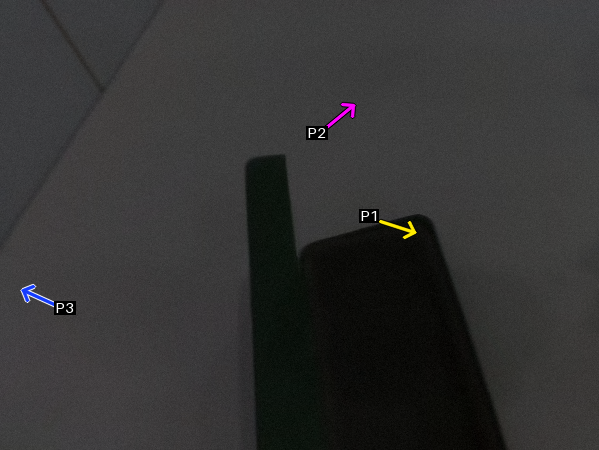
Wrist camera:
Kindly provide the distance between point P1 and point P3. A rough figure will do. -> 8 inches
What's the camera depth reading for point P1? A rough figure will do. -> 10 inches
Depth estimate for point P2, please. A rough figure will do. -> 13 inches
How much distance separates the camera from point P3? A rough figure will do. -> 12 inches
